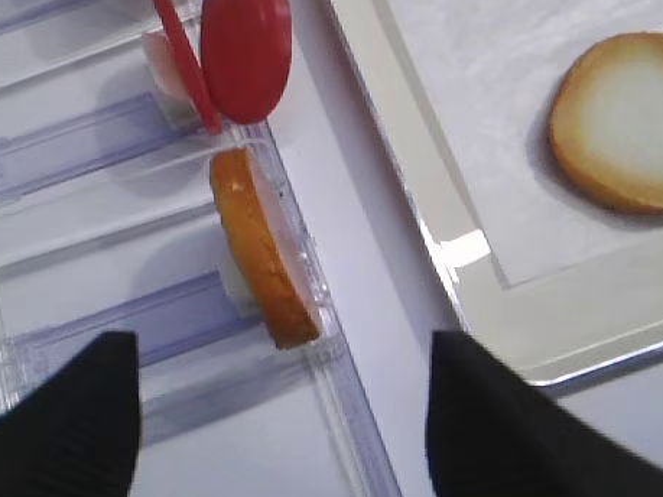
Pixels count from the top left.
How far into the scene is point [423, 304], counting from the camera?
Approximately 368mm.

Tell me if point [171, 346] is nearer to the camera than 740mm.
yes

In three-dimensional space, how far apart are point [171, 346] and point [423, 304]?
The distance is about 133mm.

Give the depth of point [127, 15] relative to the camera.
Maybe 417mm.

